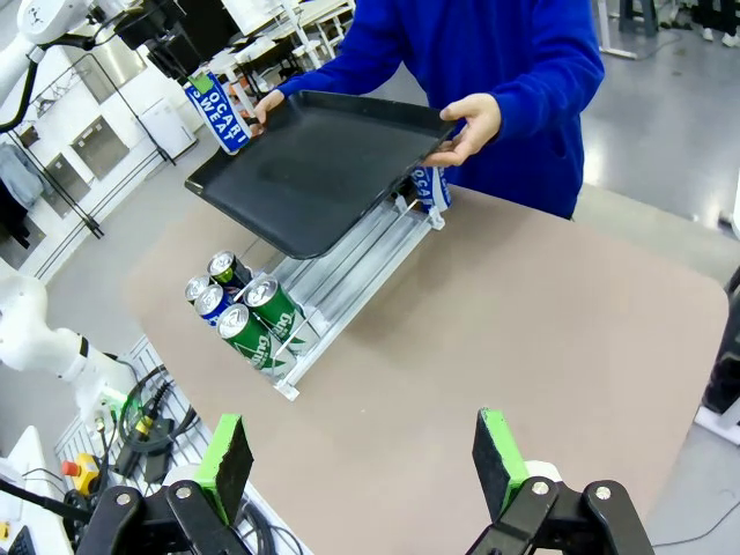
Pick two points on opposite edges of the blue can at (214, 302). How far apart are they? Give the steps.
True size ~ 4.8 cm
Edges: (201, 317), (224, 292)
Size in pixels = sqrt((224 - 201)**2 + (317 - 292)**2) = 34 px
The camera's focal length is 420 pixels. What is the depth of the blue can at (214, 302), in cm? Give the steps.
Depth = focal length * true size / size in pixels = 420 * 4.8 / 34 = 59.3 cm
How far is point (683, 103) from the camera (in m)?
1.88
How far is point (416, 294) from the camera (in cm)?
62.4
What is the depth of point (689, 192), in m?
1.53
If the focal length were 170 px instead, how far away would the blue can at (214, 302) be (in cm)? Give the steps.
Depth = focal length * true size / size in pixels = 170 * 4.8 / 34 = 24.0 cm
